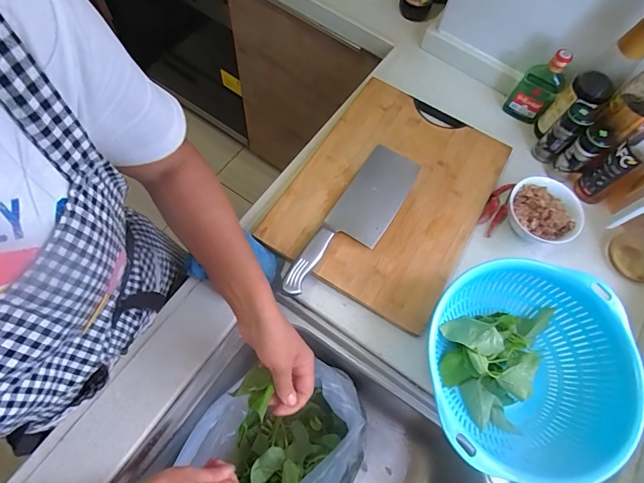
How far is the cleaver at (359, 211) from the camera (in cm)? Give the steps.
Edge pixels: (396, 152), (296, 295)
Actual size ≈ 25.9 cm
Size in pixels = √((396 − 296)² + (295 − 152)²) = 174 px
Focal length ≈ 390 px
Distance from the camera = focal length × actual size ÷ size in pixels = 390 × 25.9 ÷ 174 = 58.1 cm
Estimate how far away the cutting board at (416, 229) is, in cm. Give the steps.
Edge pixels: (408, 95), (316, 276)
Actual size ≈ 32.5 cm
Size in pixels = √((408 − 316)² + (276 − 95)²) = 203 px
Distance from the camera = focal length × actual size ÷ size in pixels = 390 × 32.5 ÷ 203 = 62.4 cm
